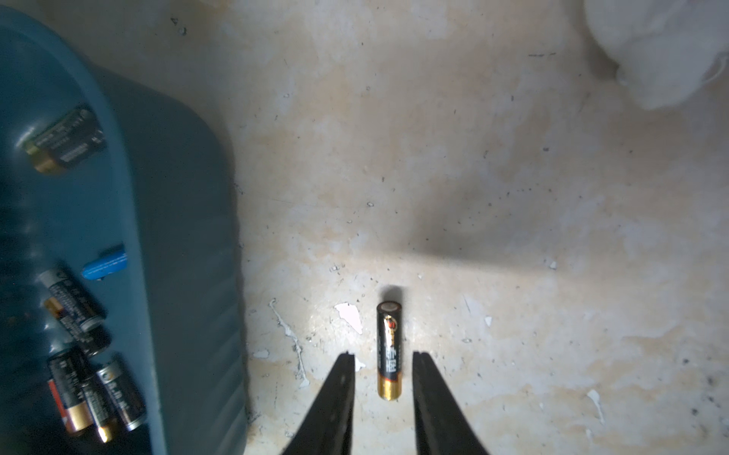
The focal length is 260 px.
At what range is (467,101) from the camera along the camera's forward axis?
127 mm

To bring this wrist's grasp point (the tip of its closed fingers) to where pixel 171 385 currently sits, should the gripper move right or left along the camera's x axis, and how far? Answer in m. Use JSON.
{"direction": "left", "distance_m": 0.078}

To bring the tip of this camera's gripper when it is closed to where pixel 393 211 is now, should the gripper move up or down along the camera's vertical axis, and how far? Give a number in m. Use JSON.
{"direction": "up", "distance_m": 0.057}

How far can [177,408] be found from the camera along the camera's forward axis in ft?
0.315

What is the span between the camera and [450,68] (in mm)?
126

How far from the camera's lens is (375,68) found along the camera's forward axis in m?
0.130

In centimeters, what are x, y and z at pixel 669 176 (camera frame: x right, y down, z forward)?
(14.3, -2.1, 12.2)

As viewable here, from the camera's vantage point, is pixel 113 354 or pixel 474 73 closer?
pixel 474 73

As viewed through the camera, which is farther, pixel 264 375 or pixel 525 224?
pixel 264 375

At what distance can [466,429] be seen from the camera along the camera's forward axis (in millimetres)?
62

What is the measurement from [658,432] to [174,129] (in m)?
0.277

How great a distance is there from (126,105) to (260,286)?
0.331 feet

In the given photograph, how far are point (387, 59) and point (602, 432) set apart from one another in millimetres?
223

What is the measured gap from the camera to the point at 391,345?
13.5 centimetres

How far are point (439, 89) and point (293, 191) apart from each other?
0.091 m

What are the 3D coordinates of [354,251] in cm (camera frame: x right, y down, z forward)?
(-0.9, 1.4, 14.4)

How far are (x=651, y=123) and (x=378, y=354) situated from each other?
17.0 centimetres

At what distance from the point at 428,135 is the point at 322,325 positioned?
4.61 inches

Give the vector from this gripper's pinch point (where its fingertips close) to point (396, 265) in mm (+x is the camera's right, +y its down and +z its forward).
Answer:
(10, -29, 48)

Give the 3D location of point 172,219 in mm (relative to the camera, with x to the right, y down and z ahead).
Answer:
(-73, -1, 94)

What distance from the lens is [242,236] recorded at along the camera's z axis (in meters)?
0.150

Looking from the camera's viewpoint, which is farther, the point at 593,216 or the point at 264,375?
the point at 264,375

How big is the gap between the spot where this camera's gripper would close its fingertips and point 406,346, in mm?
58

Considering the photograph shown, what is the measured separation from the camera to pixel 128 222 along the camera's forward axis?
0.266ft

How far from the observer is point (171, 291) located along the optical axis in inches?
3.65
